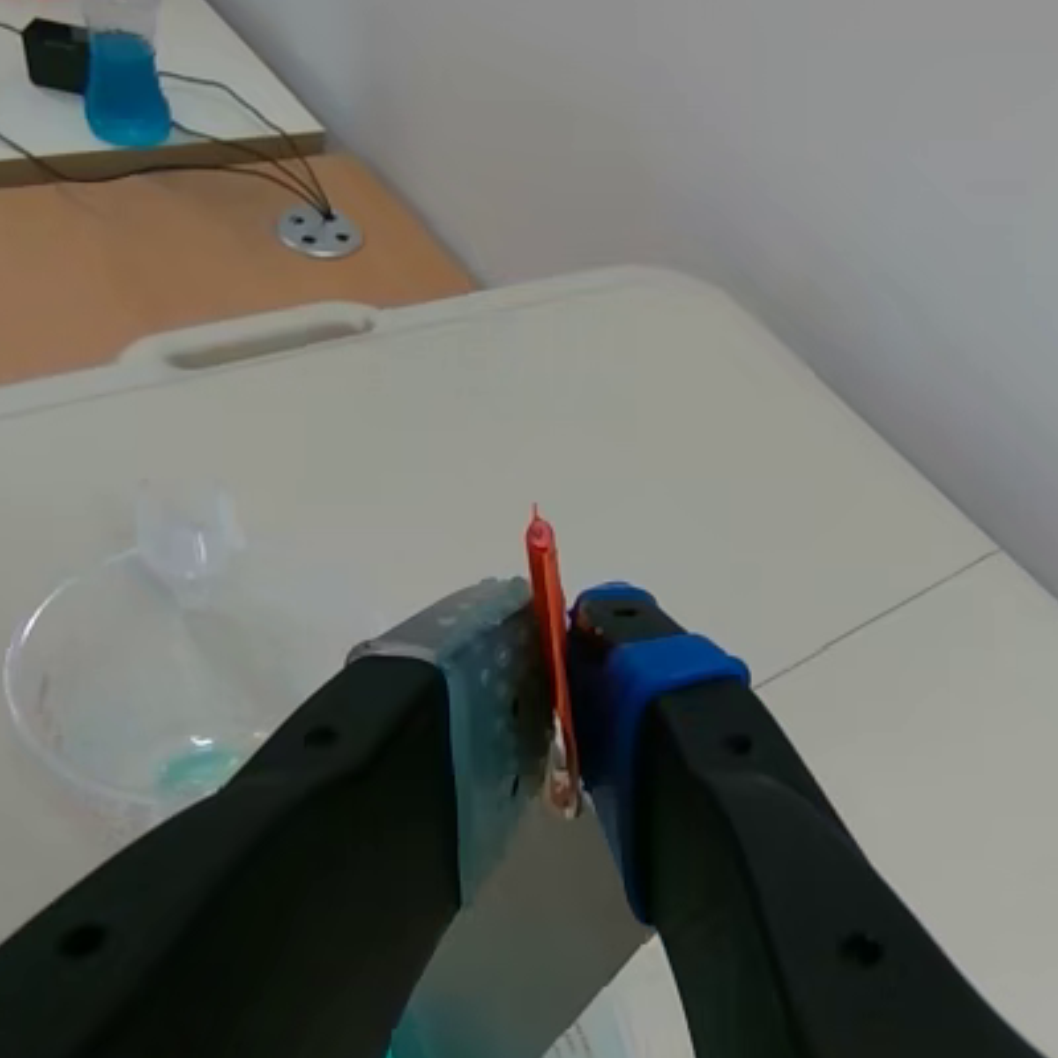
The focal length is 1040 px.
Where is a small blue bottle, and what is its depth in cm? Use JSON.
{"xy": [120, 96], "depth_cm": 89.5}
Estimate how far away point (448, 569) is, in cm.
44.0
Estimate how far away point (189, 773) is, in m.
0.343
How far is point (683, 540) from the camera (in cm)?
49.0
